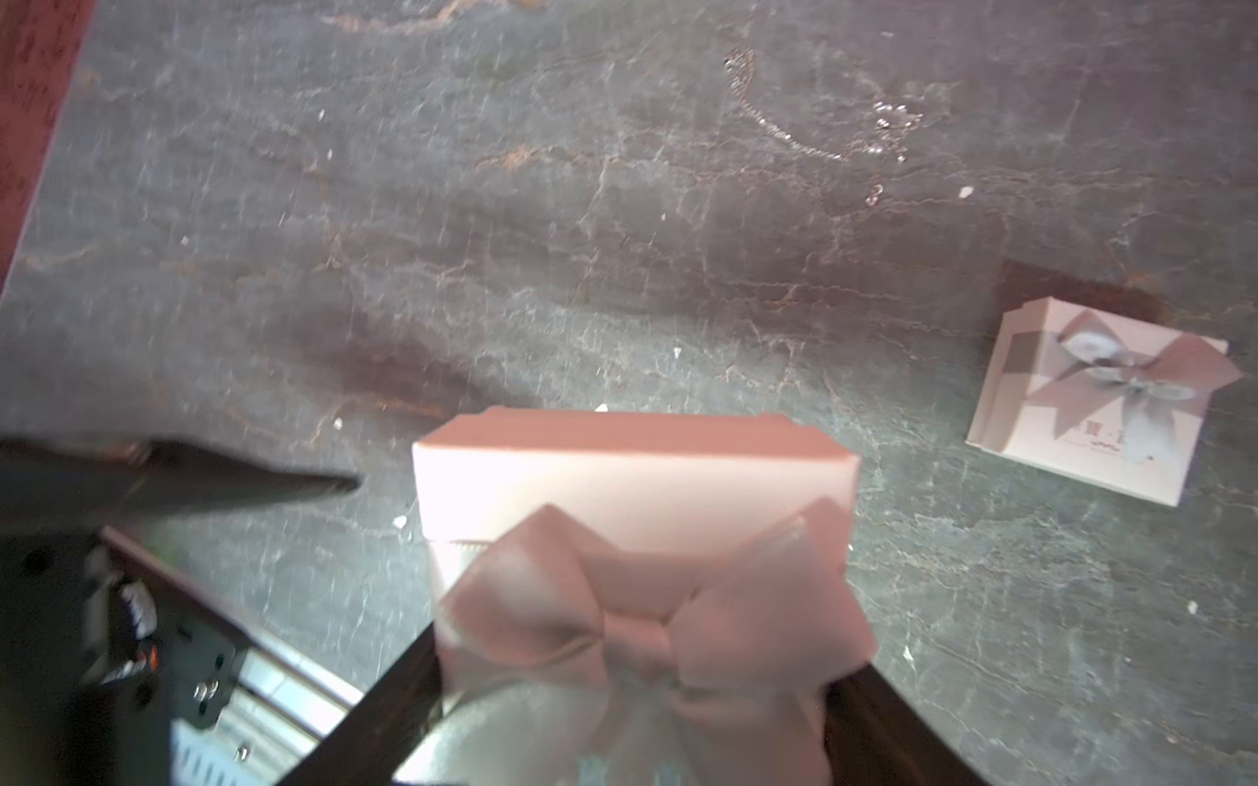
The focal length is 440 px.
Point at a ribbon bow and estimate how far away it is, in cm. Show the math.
Position in the image: (731, 634)
Edges: (439, 642), (873, 642)
Span in the image = 873 - 439 = 434 px
Physical span ≈ 7.0 cm
Distance = focal length · physical span / span in the image = 440 · 7.0 / 434 = 7.1 cm
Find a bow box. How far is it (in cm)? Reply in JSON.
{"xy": [1094, 399], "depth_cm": 20.5}
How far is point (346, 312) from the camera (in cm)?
31.5
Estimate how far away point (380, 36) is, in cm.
31.5
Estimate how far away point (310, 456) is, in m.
0.318
